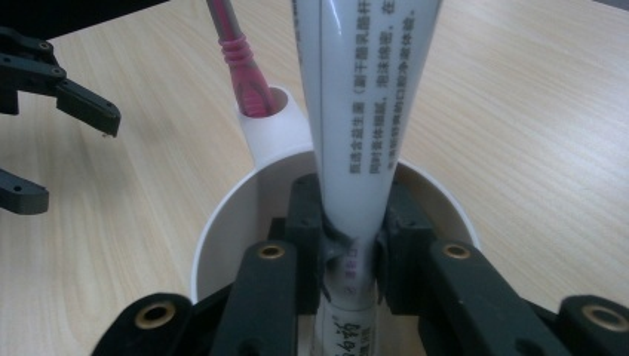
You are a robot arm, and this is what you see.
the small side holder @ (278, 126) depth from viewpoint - 0.116m
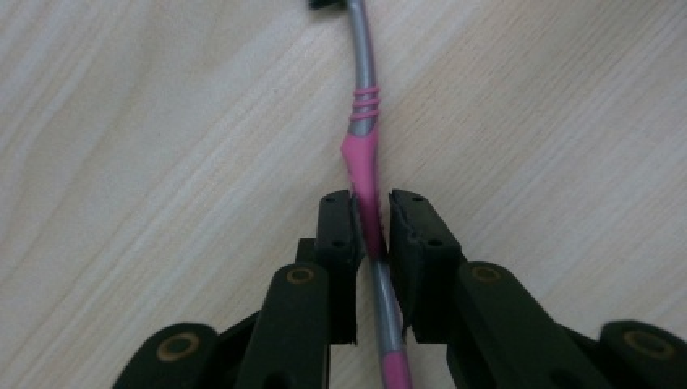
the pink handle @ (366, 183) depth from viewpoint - 0.096m
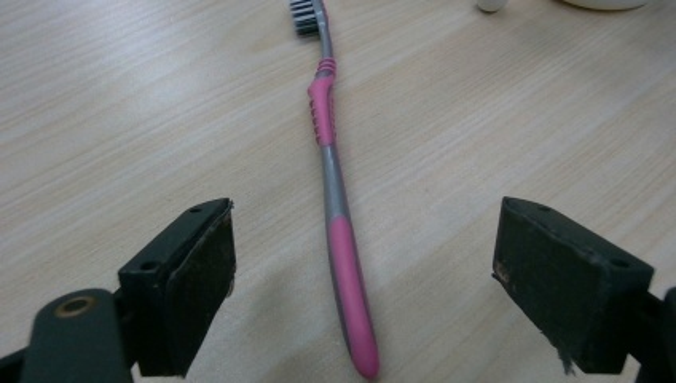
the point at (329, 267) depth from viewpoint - 0.121m
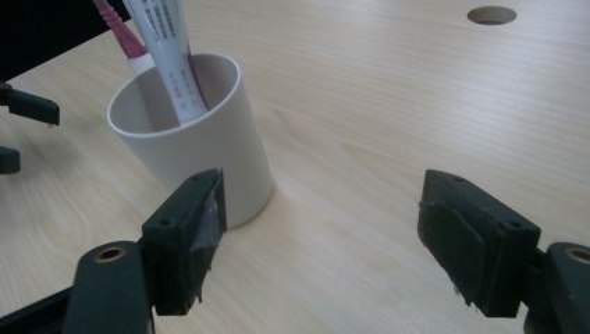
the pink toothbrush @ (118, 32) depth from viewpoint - 0.186m
